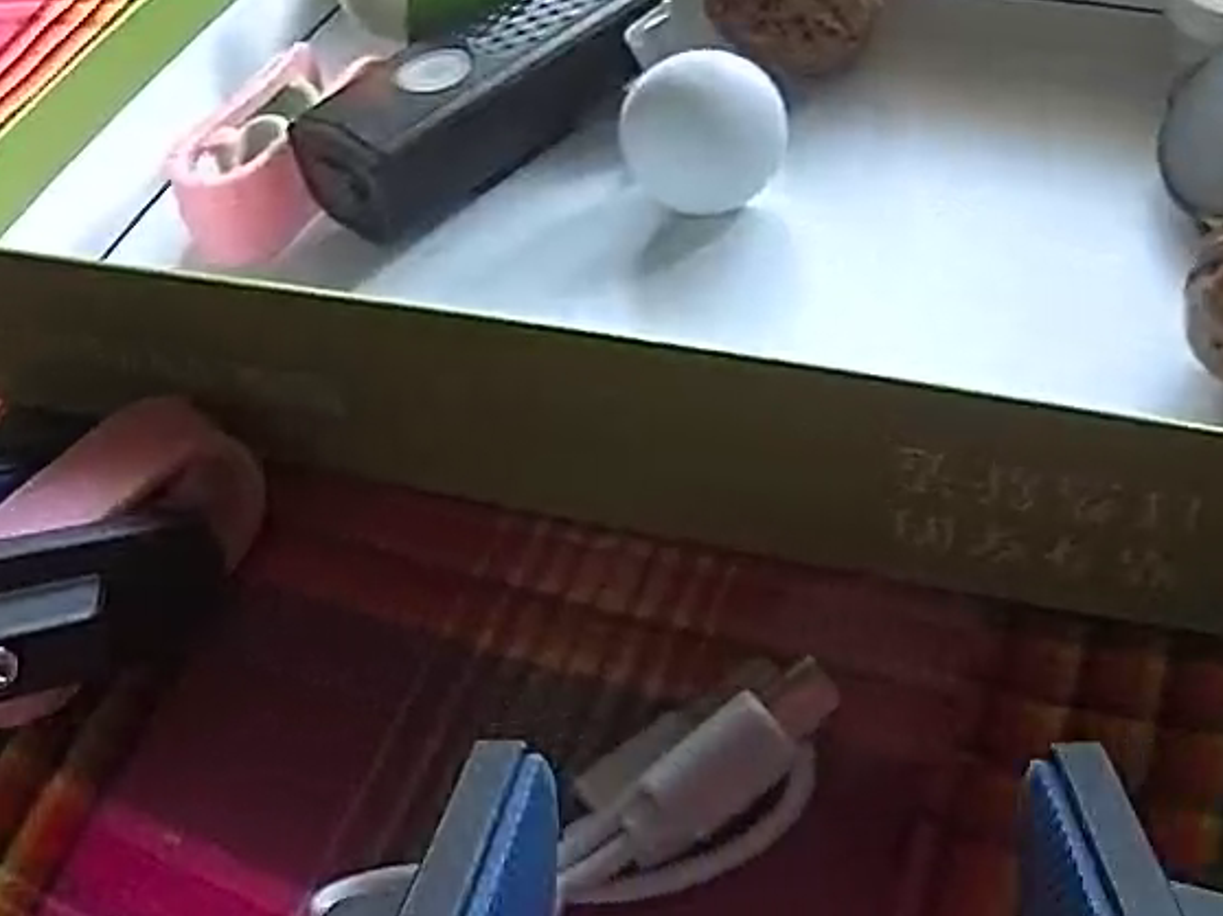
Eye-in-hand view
Is the green-rimmed white box seen at (656,360) down or up from the white ball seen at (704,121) as it appears in the image?
down
Looking at this image, is the white ball too wide for a gripper whose fingers open to 5.7 cm? Reply YES or NO.
NO
